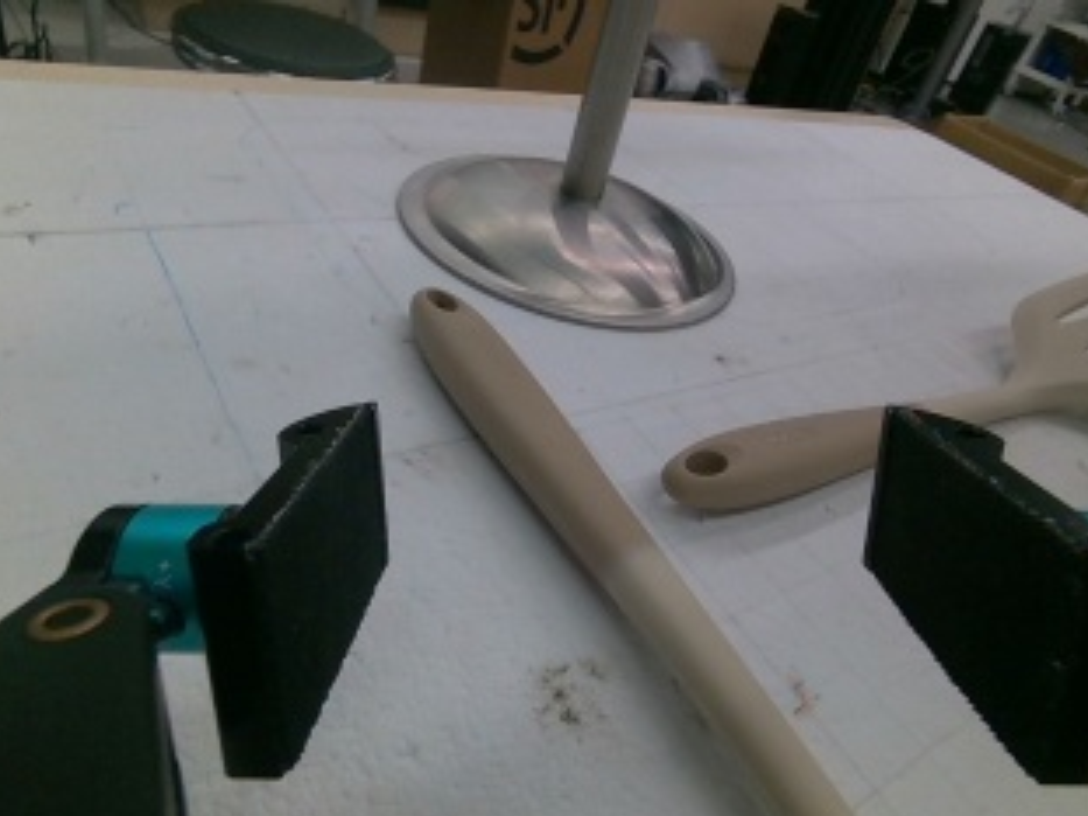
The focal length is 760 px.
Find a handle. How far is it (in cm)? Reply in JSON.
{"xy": [502, 400], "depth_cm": 20.5}
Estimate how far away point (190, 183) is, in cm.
28.4
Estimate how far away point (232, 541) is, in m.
0.068
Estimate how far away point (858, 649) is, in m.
0.190
